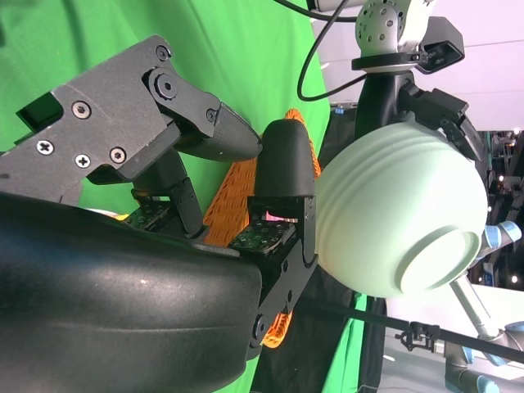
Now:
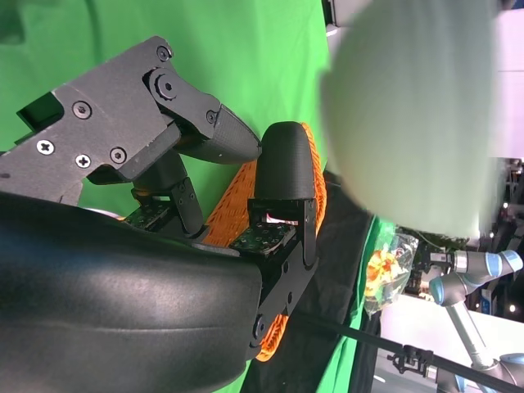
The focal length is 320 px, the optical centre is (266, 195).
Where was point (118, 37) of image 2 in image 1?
[99, 34]
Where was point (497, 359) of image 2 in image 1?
[502, 328]
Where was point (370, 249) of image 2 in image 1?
hidden
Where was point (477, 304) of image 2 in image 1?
[480, 278]
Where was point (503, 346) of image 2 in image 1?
[507, 316]
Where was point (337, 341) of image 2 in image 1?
[345, 324]
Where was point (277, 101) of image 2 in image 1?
[265, 89]
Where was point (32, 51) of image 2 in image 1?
[13, 53]
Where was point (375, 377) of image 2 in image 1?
[384, 356]
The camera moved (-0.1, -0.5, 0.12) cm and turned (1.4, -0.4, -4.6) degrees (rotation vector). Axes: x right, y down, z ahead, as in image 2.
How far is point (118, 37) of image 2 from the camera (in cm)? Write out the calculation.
Match in image 1: (99, 34)
Lens distortion: small
With the camera's turn undone = (99, 34) rotated by (-1.4, 0.4, 4.6) degrees = (117, 32)
Shift in y = 32 − 37 = -5 px, too small to triangulate
Estimated depth ≈ 26.1 cm
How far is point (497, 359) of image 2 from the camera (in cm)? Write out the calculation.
Match in image 1: (502, 328)
Lens distortion: small
With the camera's turn undone = (502, 328) rotated by (-1.4, 0.4, 4.6) degrees = (496, 357)
Shift in y = 357 − 359 = -2 px, too small to triangulate
Estimated depth ≈ 141.5 cm
